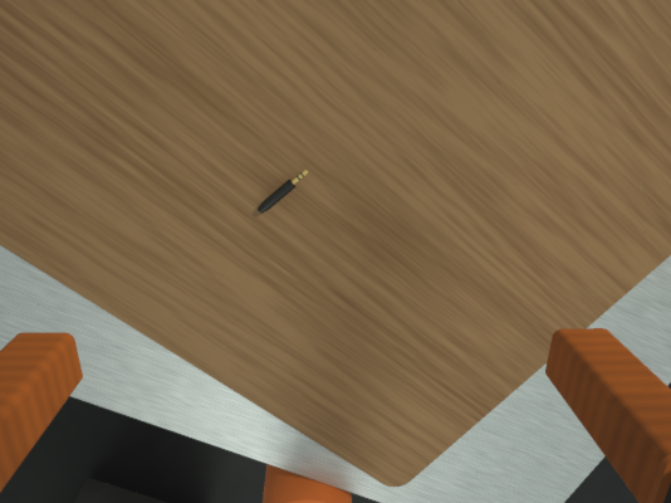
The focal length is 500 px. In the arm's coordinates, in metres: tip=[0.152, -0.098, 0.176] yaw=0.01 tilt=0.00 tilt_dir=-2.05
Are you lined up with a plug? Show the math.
Plug: pixel (280, 193)
Going straight down, the gripper lands at: (315, 135)
Error right in the picture ≈ -0.024 m
Error up in the picture ≈ -0.039 m
Picture right, in the arm's axes = (cos(yaw), sin(yaw)) = (cos(0.01), sin(0.01)) = (1.000, 0.010)
Picture up, in the arm's axes = (-sin(yaw), cos(yaw)) = (-0.010, 1.000)
Move = error right × picture right + error up × picture up = -0.024 × (1.000, 0.010) + (-0.039) × (-0.010, 1.000) = (-0.024, -0.039) m
Goal = tip + move = (0.152, -0.098) + (-0.024, -0.039) = (0.128, -0.137) m
Distance to move = √((-0.024)² + (-0.039)²) = 0.046 m
Lined up (within 0.02 m)? 0.046 ≥ 0.02, so no
